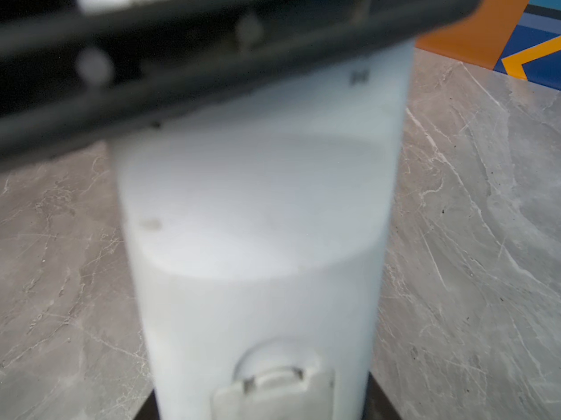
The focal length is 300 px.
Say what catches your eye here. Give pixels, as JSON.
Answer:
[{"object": "remote control", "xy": [255, 225]}]

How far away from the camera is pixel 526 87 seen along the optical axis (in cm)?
44.3

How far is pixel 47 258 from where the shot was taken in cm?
35.4

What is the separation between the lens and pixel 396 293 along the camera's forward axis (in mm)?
303

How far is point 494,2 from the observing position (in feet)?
1.429

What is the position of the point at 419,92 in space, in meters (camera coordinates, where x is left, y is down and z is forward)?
(-0.208, -0.167, 0.455)

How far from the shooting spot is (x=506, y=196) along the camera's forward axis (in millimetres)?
351

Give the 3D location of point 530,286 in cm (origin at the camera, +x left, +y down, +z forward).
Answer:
(-24.2, 7.0, 29.8)

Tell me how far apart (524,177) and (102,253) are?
1.672 feet

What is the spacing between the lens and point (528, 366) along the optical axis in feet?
0.866

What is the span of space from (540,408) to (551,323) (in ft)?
0.236

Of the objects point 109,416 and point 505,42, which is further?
point 505,42

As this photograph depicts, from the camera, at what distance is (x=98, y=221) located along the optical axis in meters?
0.376

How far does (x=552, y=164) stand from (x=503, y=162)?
5.5 cm

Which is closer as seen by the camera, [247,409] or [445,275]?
[247,409]

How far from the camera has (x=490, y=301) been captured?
293 mm

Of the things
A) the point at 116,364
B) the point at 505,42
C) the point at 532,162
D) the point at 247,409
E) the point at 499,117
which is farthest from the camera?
the point at 505,42

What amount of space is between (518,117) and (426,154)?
145 mm
